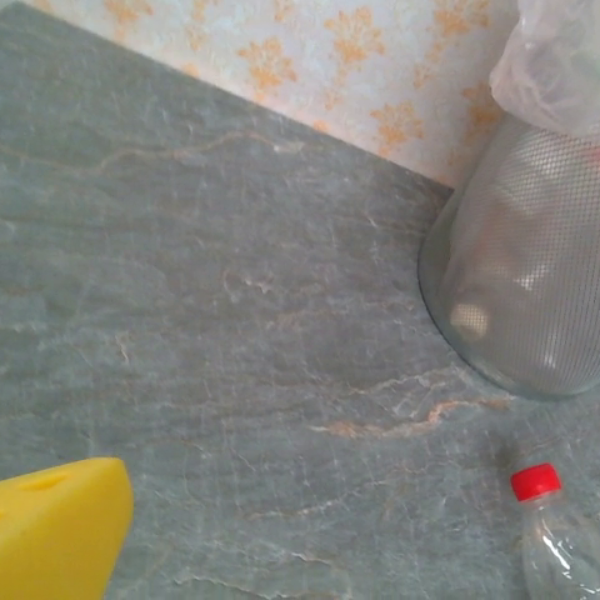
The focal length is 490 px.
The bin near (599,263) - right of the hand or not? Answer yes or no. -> yes
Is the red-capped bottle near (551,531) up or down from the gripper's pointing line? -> down
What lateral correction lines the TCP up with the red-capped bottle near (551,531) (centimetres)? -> 12.3 centimetres to the right
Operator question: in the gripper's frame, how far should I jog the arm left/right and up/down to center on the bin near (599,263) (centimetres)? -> 13.7 centimetres to the right and 3.7 centimetres down
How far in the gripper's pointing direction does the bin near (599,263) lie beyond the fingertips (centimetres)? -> about 21.2 centimetres
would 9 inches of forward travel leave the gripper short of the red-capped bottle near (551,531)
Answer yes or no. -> no
